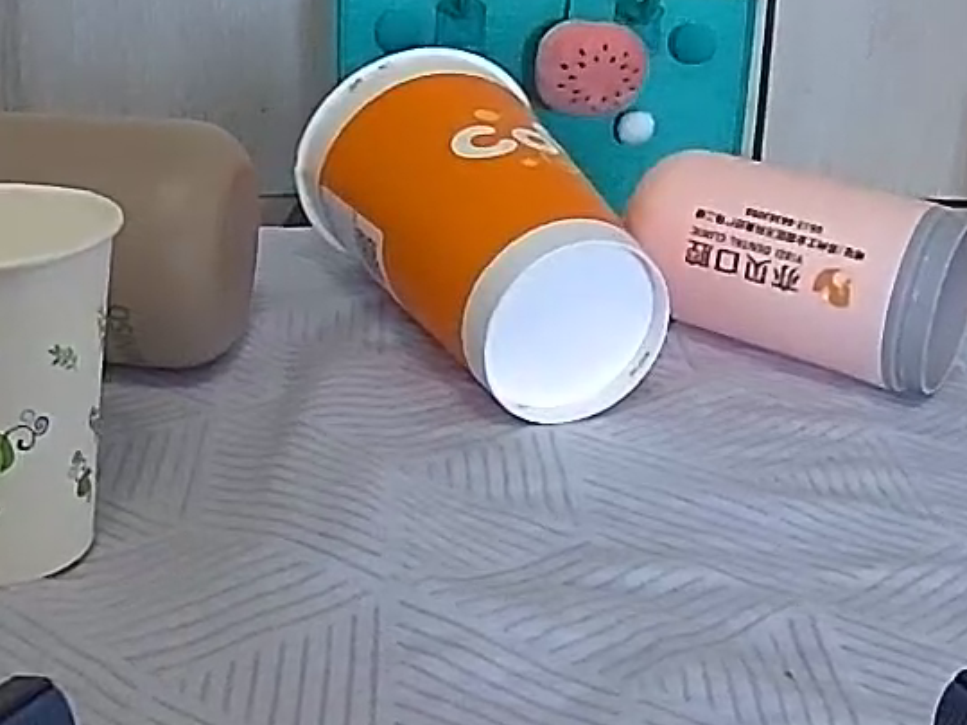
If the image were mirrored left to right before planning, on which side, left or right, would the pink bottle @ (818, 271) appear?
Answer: left
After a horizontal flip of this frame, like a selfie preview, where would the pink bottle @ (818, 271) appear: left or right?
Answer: left
